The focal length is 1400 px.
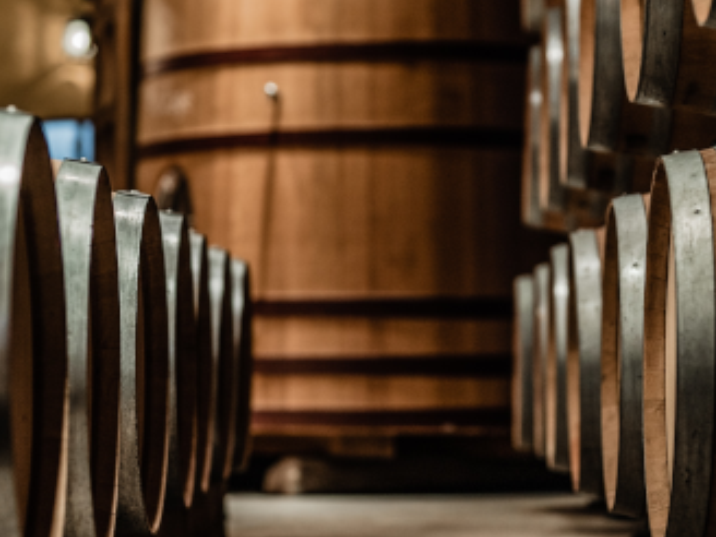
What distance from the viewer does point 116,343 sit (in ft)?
9.27

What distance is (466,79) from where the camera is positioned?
7.07m

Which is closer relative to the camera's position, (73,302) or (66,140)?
(73,302)

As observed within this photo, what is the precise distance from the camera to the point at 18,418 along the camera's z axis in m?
2.31

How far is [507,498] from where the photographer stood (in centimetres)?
728

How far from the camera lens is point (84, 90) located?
16.4 m

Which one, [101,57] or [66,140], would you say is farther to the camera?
[66,140]

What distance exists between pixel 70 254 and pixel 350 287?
4324 millimetres

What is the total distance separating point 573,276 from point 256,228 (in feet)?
10.5

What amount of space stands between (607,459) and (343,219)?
3.75 metres

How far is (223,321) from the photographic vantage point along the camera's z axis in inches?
194

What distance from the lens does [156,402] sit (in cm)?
349

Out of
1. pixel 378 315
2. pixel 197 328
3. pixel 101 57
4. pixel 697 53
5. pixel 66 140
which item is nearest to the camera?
pixel 697 53

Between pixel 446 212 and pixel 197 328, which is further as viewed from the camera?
pixel 446 212

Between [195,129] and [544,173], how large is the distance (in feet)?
8.75

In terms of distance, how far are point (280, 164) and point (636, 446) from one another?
4123 millimetres

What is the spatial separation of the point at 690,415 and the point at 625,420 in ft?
1.76

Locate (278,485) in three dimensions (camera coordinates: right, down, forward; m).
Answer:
(-0.42, 1.14, 7.34)

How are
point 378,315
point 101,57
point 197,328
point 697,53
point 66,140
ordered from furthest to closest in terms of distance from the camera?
point 66,140
point 101,57
point 378,315
point 197,328
point 697,53

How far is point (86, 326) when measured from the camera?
2.65 m

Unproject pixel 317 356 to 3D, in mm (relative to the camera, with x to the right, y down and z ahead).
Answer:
(-200, 439, 6965)

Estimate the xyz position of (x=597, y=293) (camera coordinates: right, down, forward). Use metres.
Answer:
(0.69, 0.07, 4.02)

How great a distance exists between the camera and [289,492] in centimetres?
729
